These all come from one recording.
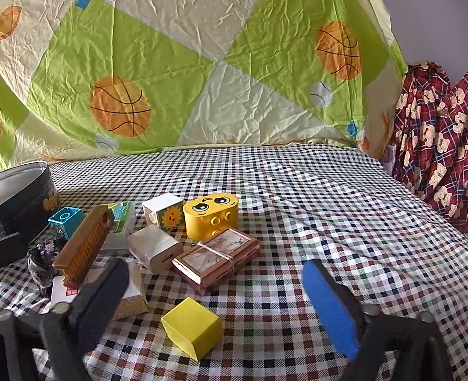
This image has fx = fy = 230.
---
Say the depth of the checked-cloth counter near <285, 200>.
12.1 in

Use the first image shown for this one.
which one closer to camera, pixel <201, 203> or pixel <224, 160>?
pixel <201, 203>

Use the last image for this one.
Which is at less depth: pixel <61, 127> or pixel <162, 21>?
pixel <162, 21>

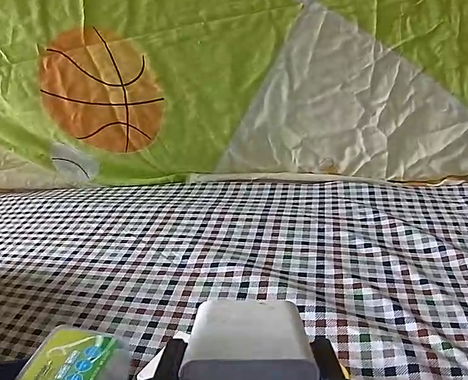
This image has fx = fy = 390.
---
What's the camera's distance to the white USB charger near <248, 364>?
3.7 in

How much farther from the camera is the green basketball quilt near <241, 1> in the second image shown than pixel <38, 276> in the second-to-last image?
9.8 in

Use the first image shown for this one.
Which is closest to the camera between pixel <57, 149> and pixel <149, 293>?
pixel <149, 293>

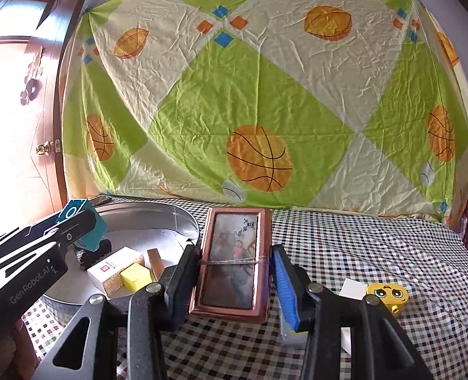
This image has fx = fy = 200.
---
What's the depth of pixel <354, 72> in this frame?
13.8 in

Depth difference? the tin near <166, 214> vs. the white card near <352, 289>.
6.8 in

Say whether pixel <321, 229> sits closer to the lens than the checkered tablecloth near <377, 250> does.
nope

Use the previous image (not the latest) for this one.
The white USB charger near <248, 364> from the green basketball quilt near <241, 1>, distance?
14.9 in

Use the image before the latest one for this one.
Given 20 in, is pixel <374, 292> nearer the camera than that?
yep

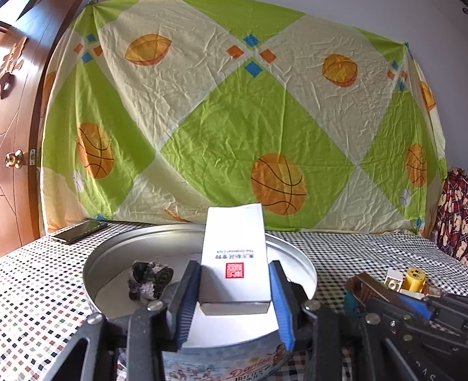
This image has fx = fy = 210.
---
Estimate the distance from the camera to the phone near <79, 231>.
15.9 in

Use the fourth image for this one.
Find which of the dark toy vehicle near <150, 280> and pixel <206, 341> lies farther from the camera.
the dark toy vehicle near <150, 280>

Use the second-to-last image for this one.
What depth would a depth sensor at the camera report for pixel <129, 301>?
2.4 in

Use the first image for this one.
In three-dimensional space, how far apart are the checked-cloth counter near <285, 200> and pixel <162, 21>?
18.1 in

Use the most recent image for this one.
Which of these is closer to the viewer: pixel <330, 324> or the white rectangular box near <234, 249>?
pixel <330, 324>

